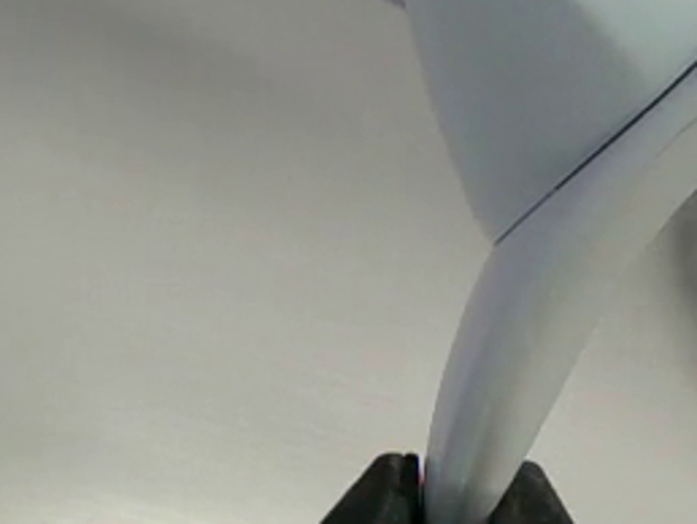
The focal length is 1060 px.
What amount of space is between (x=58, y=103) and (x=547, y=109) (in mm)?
405

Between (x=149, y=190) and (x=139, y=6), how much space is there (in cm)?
9.9

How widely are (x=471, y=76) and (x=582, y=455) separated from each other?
444 mm

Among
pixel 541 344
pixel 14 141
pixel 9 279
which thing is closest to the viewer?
pixel 541 344

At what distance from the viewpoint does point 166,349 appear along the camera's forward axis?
0.455 meters

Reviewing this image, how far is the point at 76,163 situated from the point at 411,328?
0.552 ft

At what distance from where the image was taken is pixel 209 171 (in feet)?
1.660

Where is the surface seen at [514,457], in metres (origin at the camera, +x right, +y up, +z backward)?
(0.019, -0.022, -0.116)

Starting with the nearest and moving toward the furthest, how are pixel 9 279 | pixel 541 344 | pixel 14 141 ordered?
pixel 541 344 < pixel 9 279 < pixel 14 141

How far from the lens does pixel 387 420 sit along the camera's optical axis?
1.602 feet

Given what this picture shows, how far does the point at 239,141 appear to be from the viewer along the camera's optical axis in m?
0.522

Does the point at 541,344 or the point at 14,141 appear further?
the point at 14,141

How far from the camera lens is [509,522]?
4.44 inches

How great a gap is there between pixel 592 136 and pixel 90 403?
1.158 ft

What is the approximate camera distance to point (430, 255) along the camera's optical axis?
54.4cm

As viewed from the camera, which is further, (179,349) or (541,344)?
(179,349)

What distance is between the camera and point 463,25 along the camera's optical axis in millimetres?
116

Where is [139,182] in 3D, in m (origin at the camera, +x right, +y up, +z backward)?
(-0.090, 0.034, -0.487)

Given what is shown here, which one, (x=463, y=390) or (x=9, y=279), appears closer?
(x=463, y=390)

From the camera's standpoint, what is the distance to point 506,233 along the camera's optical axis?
119 mm

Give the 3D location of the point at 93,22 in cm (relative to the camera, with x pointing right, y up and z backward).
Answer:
(-11.4, 10.7, -51.4)

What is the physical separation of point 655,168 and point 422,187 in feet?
1.503

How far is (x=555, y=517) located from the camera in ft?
0.376
